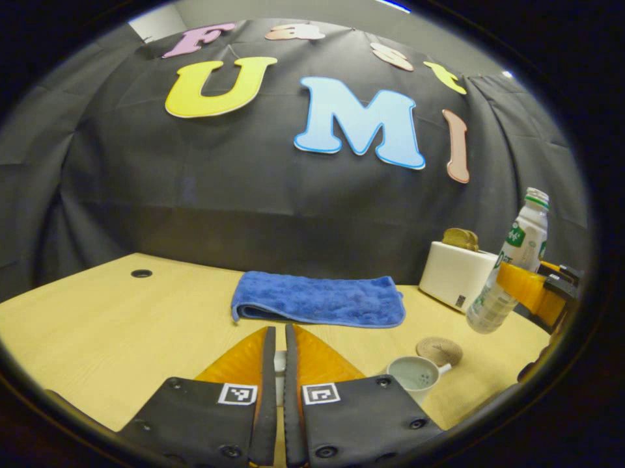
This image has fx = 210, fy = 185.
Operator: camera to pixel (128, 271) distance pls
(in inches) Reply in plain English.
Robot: The distance from the camera to pixel (128, 271) is 15.9 inches.
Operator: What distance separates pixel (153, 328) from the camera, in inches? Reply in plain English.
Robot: The camera is separated from pixel (153, 328) by 9.0 inches.
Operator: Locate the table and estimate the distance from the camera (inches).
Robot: (120, 325), 7.7 inches
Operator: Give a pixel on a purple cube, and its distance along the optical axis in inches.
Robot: I don't see a purple cube.
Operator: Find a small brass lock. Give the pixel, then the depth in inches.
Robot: I'd need a view that shows the small brass lock, and this one doesn't.
